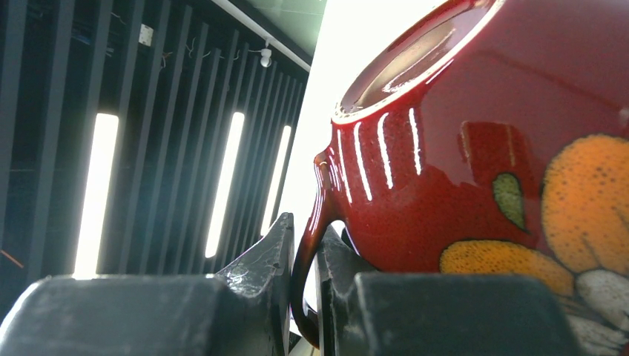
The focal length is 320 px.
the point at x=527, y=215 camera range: 7 cm
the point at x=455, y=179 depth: 7 cm
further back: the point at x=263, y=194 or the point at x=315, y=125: the point at x=263, y=194
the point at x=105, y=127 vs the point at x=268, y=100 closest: the point at x=105, y=127
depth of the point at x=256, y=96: 242 cm
